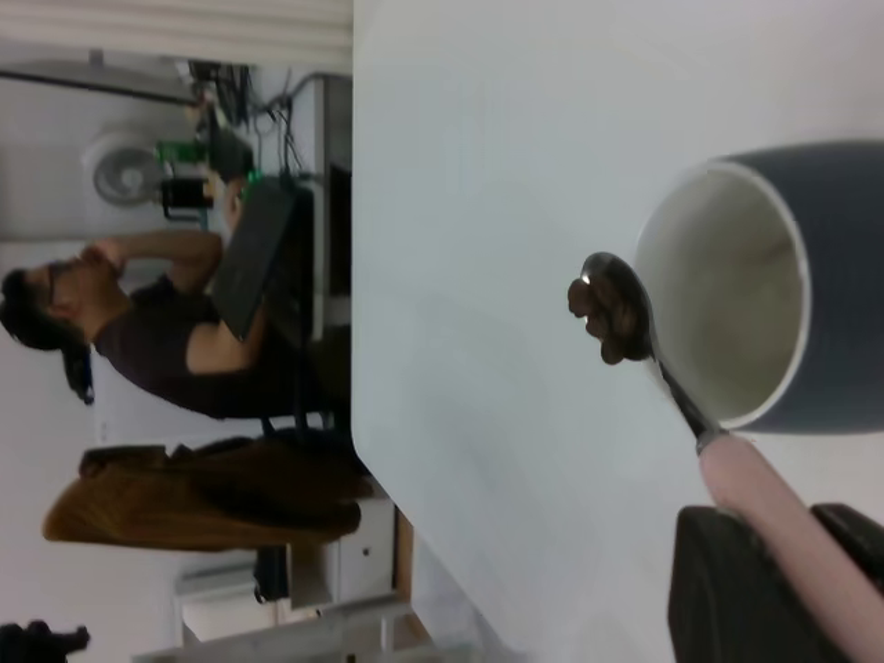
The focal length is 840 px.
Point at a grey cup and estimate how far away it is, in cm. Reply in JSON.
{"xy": [772, 282], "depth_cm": 26.6}
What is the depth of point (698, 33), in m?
0.371
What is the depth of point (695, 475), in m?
0.393
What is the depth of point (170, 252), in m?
2.099
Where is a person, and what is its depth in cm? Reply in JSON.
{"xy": [154, 333], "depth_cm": 185.0}
